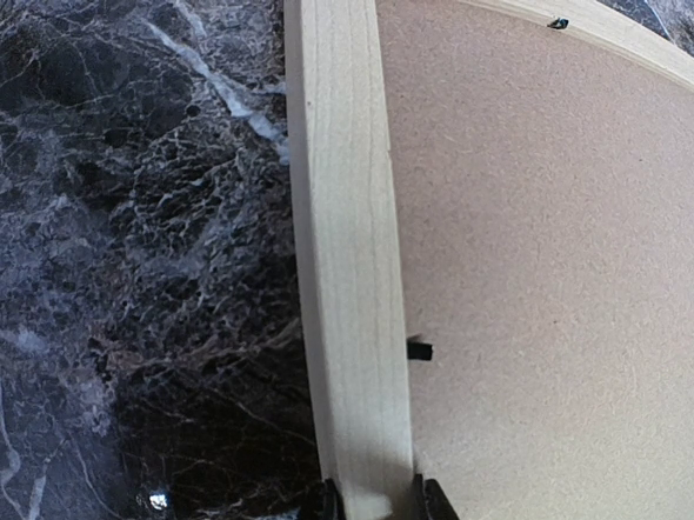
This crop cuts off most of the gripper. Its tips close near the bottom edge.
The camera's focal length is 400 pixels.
vertical offset of the marble at (158, 444) from the tool axis in the gripper frame?
up by 0.011 metres
Does the marble at (158, 444) sit on the left-hand side of the gripper in this picture?
yep
